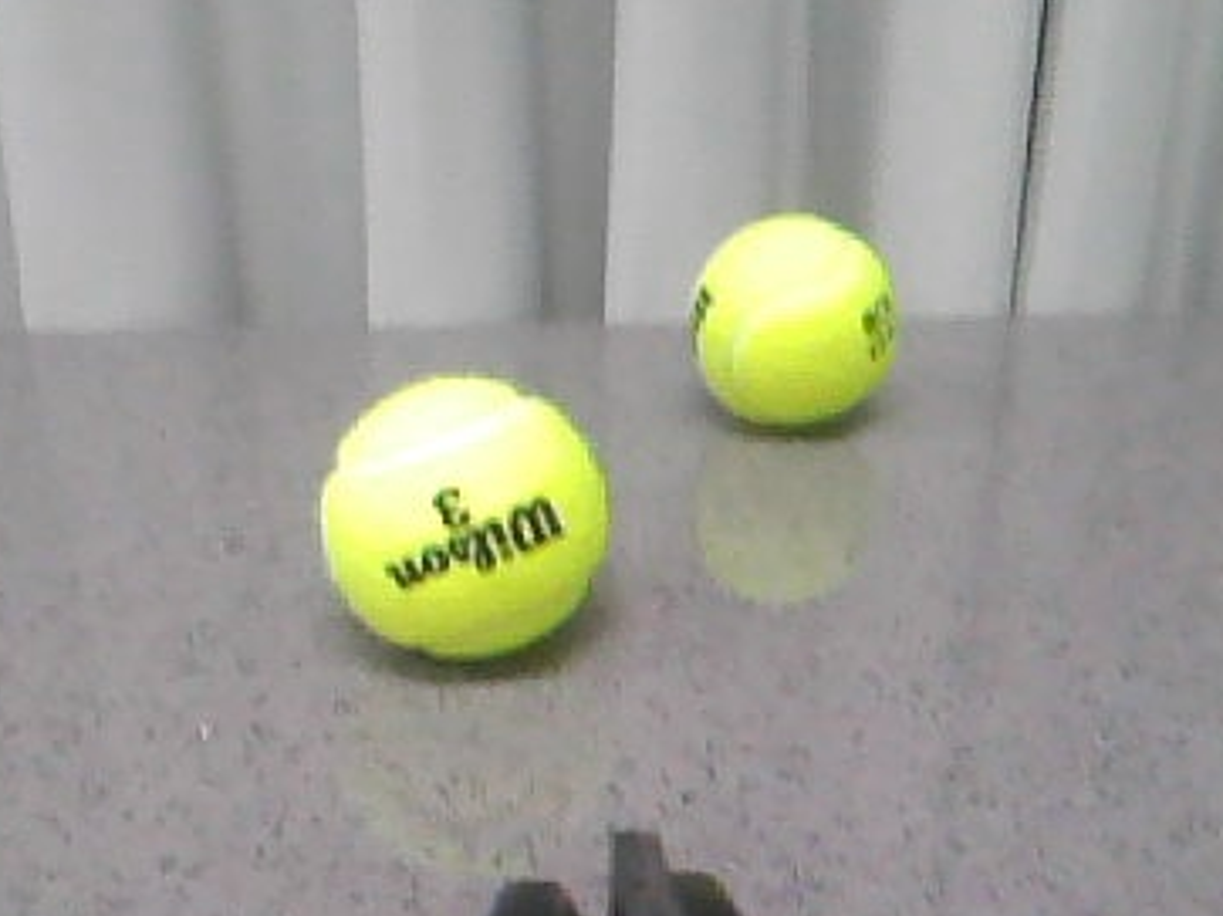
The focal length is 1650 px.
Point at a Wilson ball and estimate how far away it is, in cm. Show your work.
Pixel: (467, 522)
Edge pixels: (319, 518), (609, 518)
Size in the image = 609 - 319 = 290 px
Real size ≈ 6.9 cm
Distance = focal length × real size / size in the image = 1650 × 6.9 / 290 = 39.3 cm
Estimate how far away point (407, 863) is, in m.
0.34
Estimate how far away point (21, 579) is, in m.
0.46
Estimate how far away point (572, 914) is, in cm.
11.5
